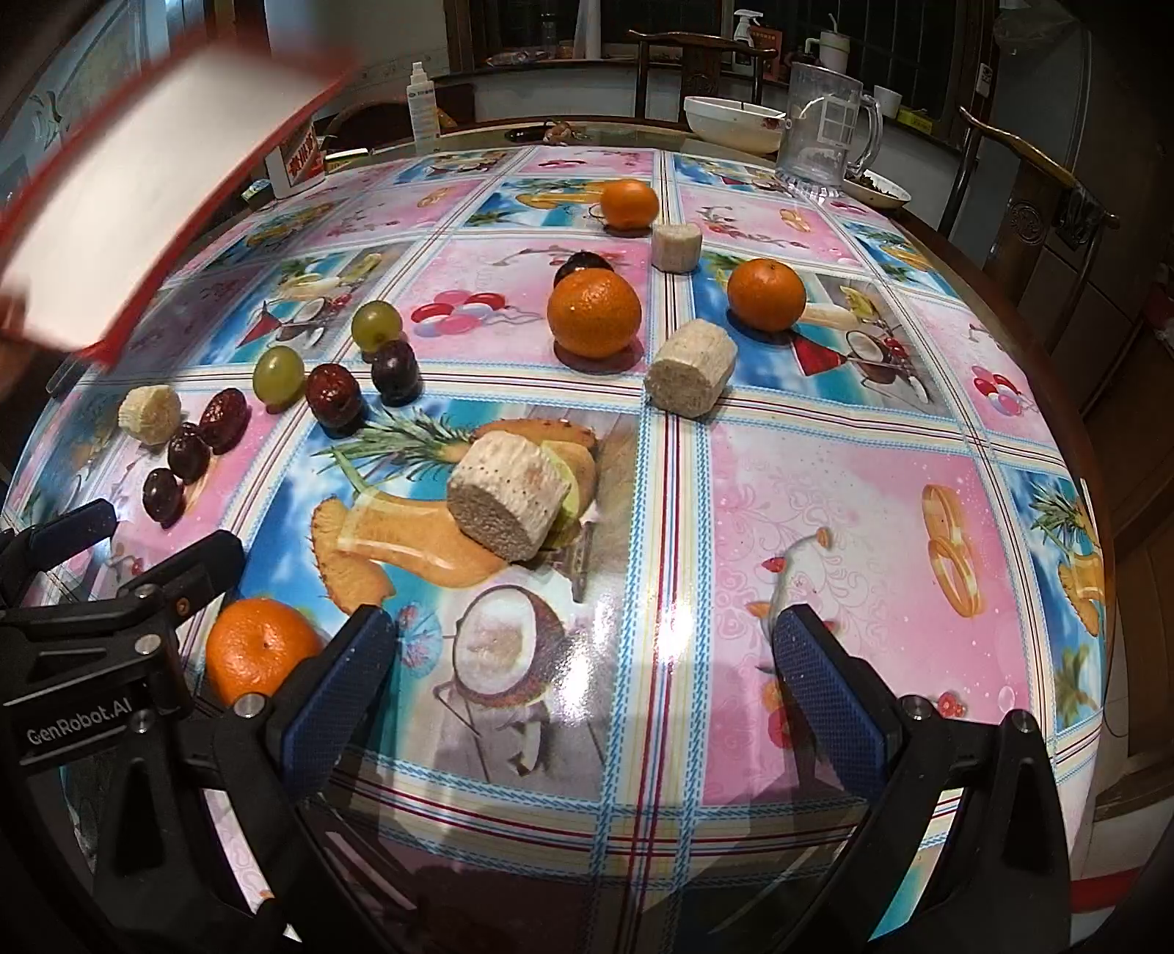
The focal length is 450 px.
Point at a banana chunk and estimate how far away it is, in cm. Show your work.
Pixel: (690, 369)
Edge pixels: (657, 351), (724, 384)
Size in pixels = √((724 - 657)² + (384 - 351)²) = 75 px
Physical size ≈ 2.5 cm
Distance = focal length × physical size / size in pixels = 450 × 2.5 / 75 = 15.0 cm
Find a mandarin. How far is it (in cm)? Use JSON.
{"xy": [768, 296], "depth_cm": 16.9}
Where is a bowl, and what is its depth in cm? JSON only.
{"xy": [735, 124], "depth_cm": 46.7}
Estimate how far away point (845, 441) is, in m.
0.15
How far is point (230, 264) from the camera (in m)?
0.28
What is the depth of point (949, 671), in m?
0.10
